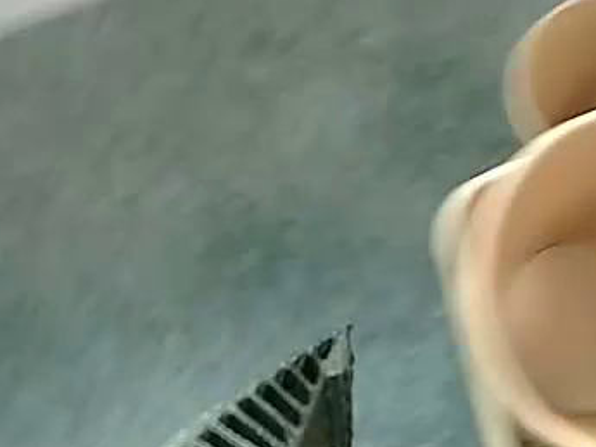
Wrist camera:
The real-world distance between the spot at (230,42) and the spot at (6,316) is approximately 178 mm.
Along the camera's viewing axis, the spot at (6,316) is 399 mm out.
The spot at (144,401) appears at a camera distance of 366 mm.
From the viewpoint of this photo, the spot at (18,185) is 424 mm away.
The camera sees the spot at (567,95) at a depth of 328 mm.
Taking depth into account, the spot at (144,401) and the spot at (443,33) are 230 mm apart.
